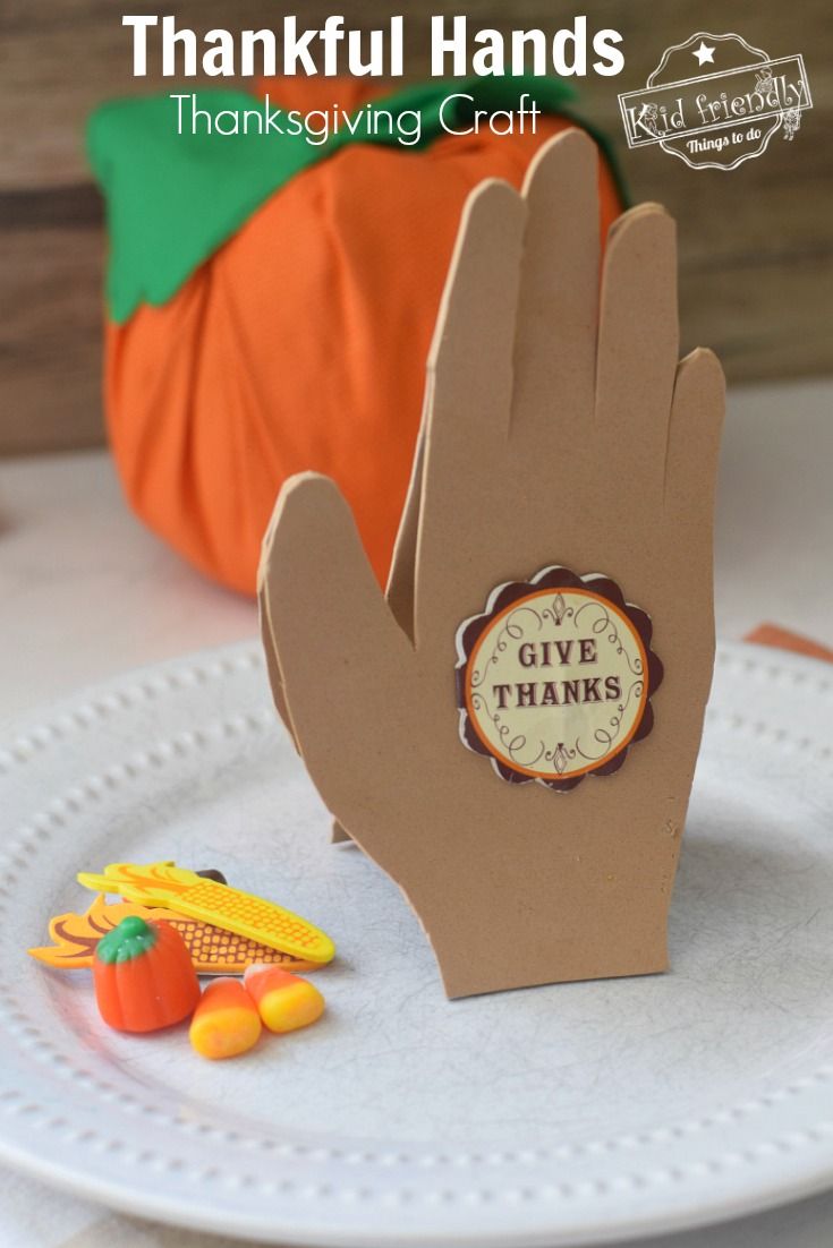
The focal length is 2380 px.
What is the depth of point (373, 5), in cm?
74.3
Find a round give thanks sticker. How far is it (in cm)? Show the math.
Location: (558, 680)
Opposite edges: (527, 779), (585, 577)
Span in the image = √((585 − 527)² + (779 − 577)²) = 210 px
Actual span ≈ 4.1 cm
Depth = focal length × actual span / span in the image = 2380 × 4.1 / 210 = 46.5 cm
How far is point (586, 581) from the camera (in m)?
0.462
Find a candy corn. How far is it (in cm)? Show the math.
Location: (282, 998)
Opposite edges: (245, 974), (316, 1018)
Span in the image = √((316 − 245)² + (1018 − 974)²) = 84 px
Actual span ≈ 1.6 cm
Depth = focal length × actual span / span in the image = 2380 × 1.6 / 84 = 45.3 cm
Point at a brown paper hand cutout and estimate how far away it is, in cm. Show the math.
Location: (511, 512)
Opposite edges: (467, 992), (574, 131)
Span in the image = √((574 − 467)² + (992 − 131)²) = 868 px
Actual span ≈ 16.7 cm
Depth = focal length × actual span / span in the image = 2380 × 16.7 / 868 = 45.8 cm
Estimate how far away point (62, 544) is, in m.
0.726
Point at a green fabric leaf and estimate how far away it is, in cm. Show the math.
Location: (234, 173)
Opposite edges: (110, 215), (567, 84)
Span in the image = √((567 − 110)² + (215 − 84)²) = 475 px
Actual span ≈ 12.9 cm
Depth = focal length × actual span / span in the image = 2380 × 12.9 / 475 = 64.6 cm
